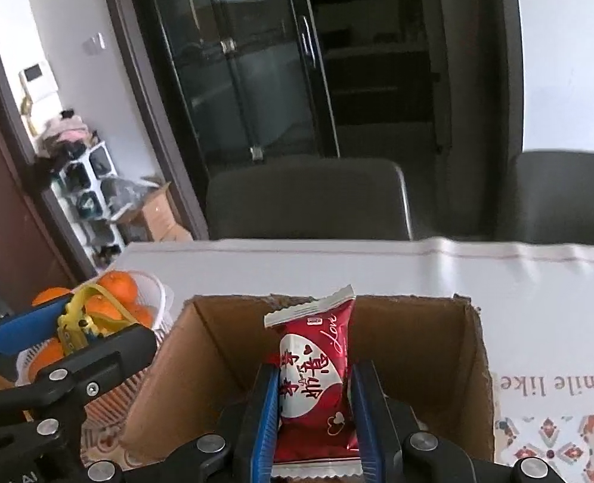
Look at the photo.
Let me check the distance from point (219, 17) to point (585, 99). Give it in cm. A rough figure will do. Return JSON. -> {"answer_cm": 142}
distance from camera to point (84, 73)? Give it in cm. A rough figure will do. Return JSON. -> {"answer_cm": 148}
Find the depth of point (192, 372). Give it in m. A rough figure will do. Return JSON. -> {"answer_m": 0.29}
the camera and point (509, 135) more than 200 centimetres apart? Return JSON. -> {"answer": false}
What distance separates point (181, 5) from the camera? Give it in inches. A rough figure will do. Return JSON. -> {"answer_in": 51}
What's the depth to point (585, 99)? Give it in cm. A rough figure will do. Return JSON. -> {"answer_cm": 92}
